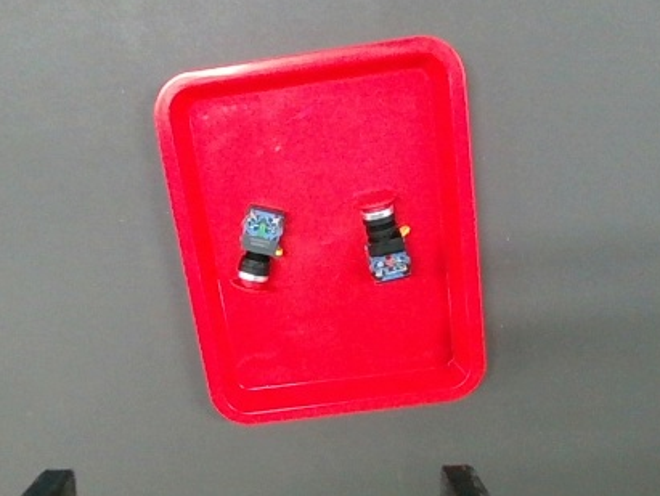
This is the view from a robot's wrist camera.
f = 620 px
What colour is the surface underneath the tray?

The surface under the tray is grey.

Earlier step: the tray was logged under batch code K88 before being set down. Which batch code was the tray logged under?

The tray was logged under batch code K88.

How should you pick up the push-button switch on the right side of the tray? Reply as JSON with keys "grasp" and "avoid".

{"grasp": "close the jaws gently across the black middle section", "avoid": "pressing on the small yellow tab or the terminals at the end"}

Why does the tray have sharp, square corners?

It doesn't; its corners are rounded.

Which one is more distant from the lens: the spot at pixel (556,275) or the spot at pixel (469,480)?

The spot at pixel (556,275)

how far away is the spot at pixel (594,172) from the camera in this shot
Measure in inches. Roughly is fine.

23 inches

